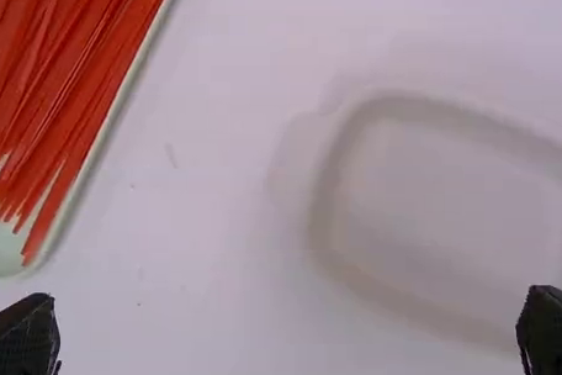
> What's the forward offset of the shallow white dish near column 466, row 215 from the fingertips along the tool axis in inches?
approx. 7.8 inches
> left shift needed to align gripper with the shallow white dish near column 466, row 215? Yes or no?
no
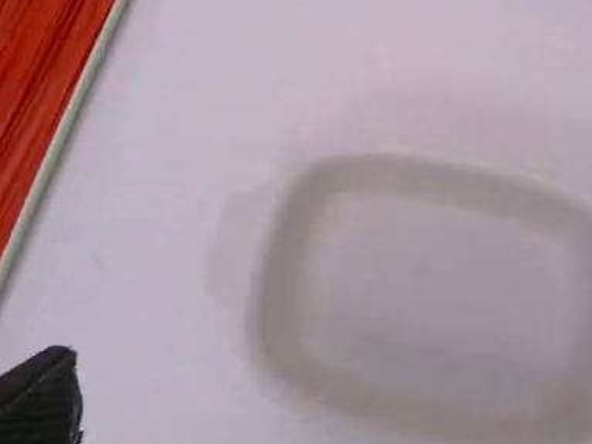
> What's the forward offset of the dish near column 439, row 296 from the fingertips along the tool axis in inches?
approx. 7.8 inches
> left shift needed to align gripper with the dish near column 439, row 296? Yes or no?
no
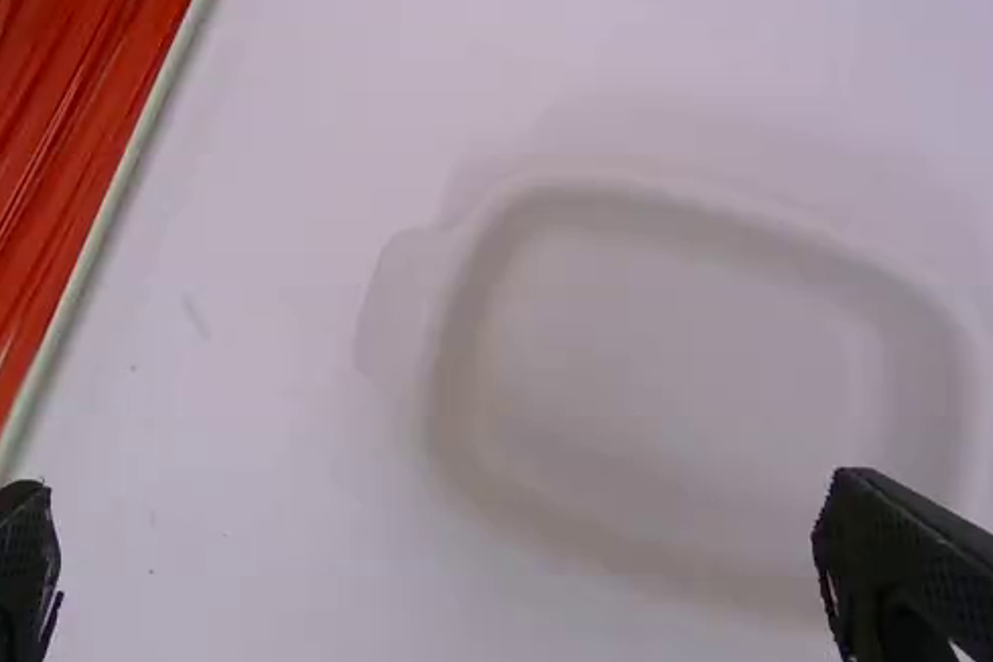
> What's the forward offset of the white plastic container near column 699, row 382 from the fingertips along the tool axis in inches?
approx. 7.2 inches
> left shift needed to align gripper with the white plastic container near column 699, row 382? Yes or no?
no
